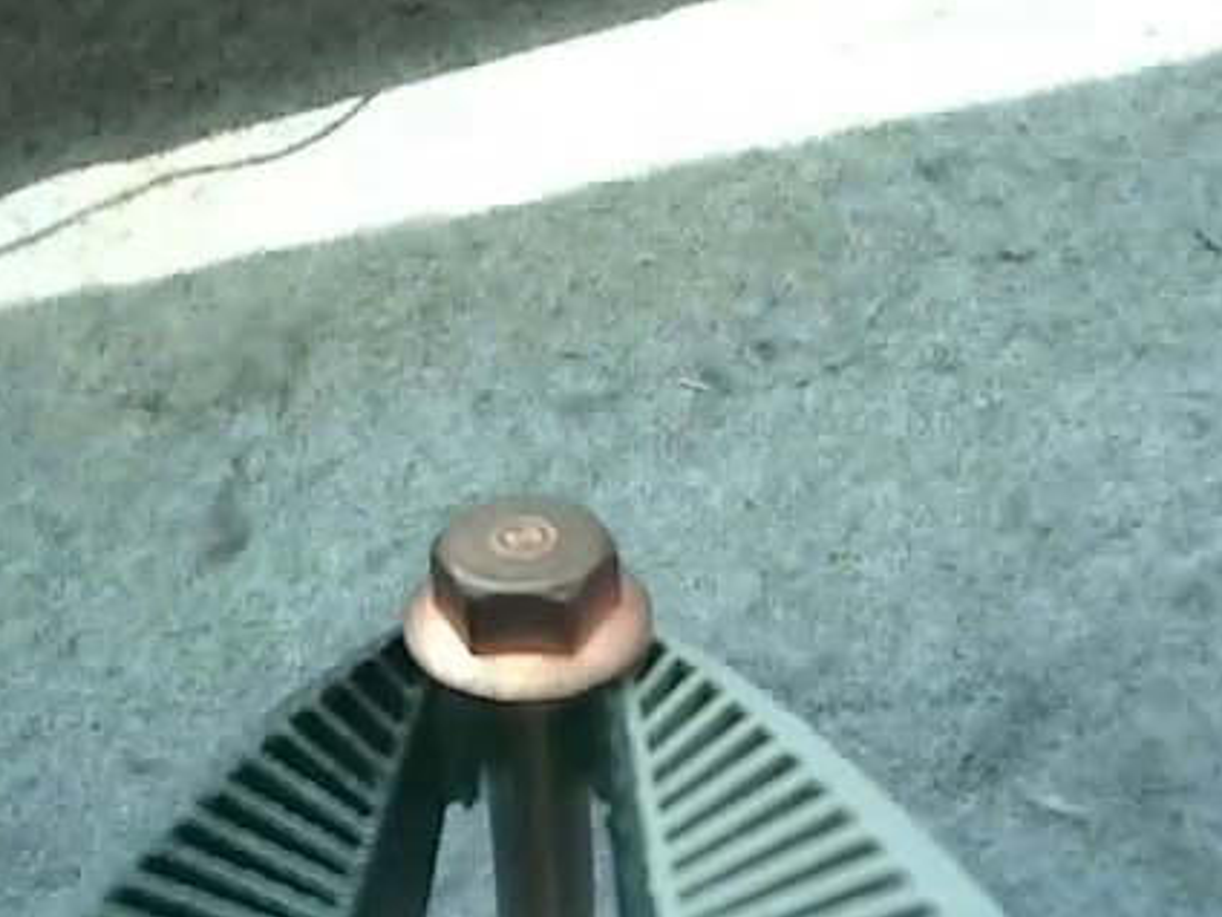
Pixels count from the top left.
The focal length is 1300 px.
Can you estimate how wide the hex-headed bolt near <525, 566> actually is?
1.5 cm
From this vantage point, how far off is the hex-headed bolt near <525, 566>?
10.4 cm
